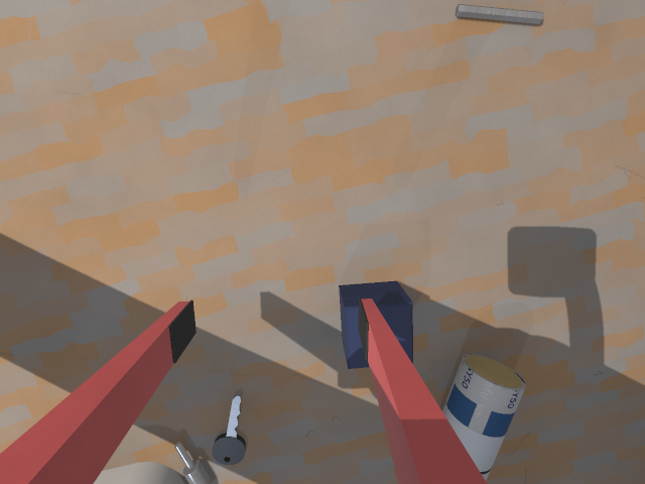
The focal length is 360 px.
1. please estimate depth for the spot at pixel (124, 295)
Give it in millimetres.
Around 197 mm
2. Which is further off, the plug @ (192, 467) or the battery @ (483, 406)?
The plug
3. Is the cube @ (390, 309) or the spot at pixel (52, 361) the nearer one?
The cube @ (390, 309)
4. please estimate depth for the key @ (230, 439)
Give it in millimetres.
Around 215 mm
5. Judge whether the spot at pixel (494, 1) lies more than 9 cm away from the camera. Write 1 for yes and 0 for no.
1
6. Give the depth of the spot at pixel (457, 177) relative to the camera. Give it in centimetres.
Around 19.0 cm
